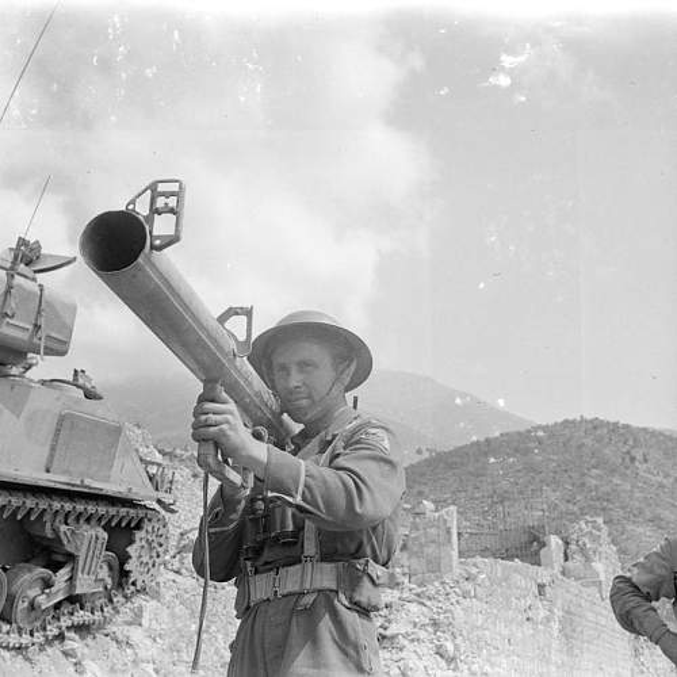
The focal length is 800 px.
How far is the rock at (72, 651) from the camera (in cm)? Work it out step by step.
Opposite edges: (72, 640), (72, 660)
Physical size ≈ 20.0 cm
Size in pixels = 660 - 640 = 20 px
Depth = focal length · physical size / size in pixels = 800 · 20.0 / 20 = 800.0 cm
